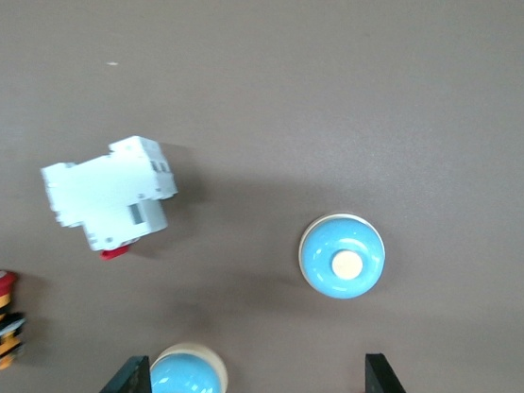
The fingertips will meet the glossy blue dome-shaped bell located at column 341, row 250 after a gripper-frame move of 52 millimetres right, 35 millimetres up and 87 millimetres forward.
